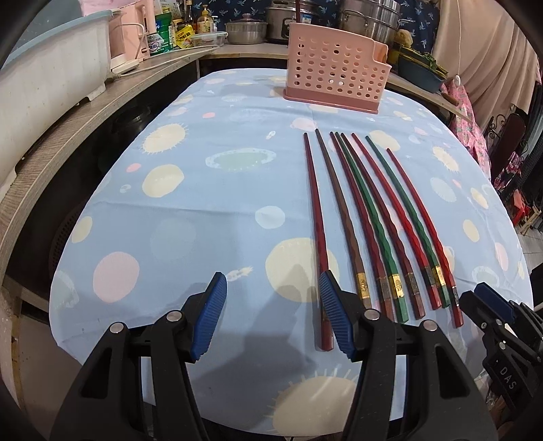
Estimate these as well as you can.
Need the closer of the spot at (236, 61) and the spot at (229, 149) to the camera. Return JSON. Answer: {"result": "spot at (229, 149)"}
At what distance from the camera does the spot at (243, 371) appear? I need it in millimeters. Return JSON. Answer: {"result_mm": 102}
Compute the depth of the spot at (219, 192) in camera coordinates. I need it in millimeters. Return JSON. Answer: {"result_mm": 185}
How far away does the spot at (325, 317) sit from the point where this was shot? I need it in millimeters. Return JSON. Answer: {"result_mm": 124}
is the spot at (312, 304) behind the spot at (295, 44) depth-wise
Return JSON. Answer: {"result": false}
